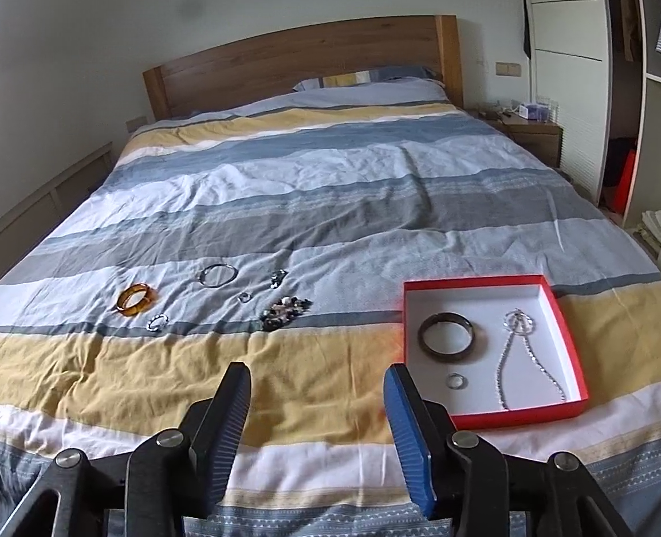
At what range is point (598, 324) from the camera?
0.376 m

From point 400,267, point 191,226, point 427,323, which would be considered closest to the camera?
point 427,323

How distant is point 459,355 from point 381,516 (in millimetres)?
211

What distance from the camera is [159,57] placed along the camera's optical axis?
171.8 centimetres

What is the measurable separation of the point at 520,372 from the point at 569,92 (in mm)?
1756

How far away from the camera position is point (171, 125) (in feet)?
5.388

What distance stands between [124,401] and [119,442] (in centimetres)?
5.9

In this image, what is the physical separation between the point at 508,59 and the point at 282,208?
6.123 ft

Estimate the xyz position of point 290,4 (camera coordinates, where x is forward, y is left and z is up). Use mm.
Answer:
(1569, 205, 1483)

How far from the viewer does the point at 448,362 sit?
40.1 centimetres

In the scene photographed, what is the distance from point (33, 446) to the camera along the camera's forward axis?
1.075ft

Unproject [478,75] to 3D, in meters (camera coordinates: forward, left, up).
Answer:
(1.756, -0.890, 1.156)

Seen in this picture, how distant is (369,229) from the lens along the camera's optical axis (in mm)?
651

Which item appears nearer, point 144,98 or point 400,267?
point 400,267

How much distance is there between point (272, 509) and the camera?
0.281 metres

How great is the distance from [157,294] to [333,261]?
32.5cm

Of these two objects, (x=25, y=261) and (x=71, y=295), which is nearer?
(x=71, y=295)

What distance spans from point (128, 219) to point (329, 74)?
139.4cm

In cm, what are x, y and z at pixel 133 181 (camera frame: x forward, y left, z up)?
(127.7, 81.5, 37.0)

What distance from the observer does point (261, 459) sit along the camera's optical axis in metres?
0.326

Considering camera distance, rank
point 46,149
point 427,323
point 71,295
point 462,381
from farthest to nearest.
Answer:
point 46,149 > point 71,295 > point 427,323 > point 462,381

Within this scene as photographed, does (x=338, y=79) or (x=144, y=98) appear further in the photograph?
(x=144, y=98)

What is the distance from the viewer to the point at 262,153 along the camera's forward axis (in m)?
1.204
